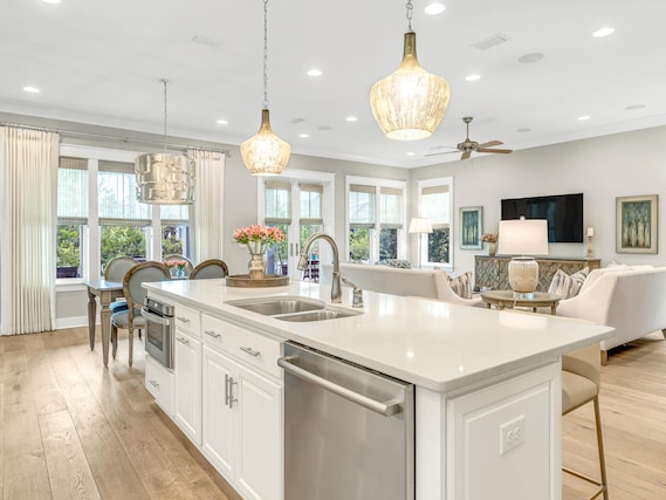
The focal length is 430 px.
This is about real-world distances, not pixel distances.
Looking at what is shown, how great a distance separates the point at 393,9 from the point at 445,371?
2959 millimetres

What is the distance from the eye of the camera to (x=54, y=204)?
5.49 m

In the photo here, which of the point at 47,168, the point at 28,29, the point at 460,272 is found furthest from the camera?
the point at 460,272

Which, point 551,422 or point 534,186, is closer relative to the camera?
point 551,422

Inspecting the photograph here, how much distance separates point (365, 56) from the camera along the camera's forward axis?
13.2 ft

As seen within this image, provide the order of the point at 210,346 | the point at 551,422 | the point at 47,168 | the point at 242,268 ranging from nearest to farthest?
the point at 551,422 < the point at 210,346 < the point at 47,168 < the point at 242,268

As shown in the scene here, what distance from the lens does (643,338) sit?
517cm

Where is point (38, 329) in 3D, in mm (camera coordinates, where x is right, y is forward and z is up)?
(-3714, 5355, -1002)

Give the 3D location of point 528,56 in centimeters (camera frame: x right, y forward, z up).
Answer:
(180, 407, 178)

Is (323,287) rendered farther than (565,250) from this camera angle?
No

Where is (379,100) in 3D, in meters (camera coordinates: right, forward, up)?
(0.22, 2.06, 0.71)

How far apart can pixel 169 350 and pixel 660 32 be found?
449 centimetres

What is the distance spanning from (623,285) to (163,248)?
225 inches

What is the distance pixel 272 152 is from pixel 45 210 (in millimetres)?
4008

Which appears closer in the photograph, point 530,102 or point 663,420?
point 663,420

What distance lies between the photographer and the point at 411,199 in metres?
9.68

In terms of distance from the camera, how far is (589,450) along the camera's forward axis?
2.49m

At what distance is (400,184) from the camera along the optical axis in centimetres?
950

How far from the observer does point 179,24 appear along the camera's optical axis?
3.37m

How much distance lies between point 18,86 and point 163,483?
464 centimetres

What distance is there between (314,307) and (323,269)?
4.19m

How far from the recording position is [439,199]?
360 inches

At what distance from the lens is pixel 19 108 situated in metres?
5.23
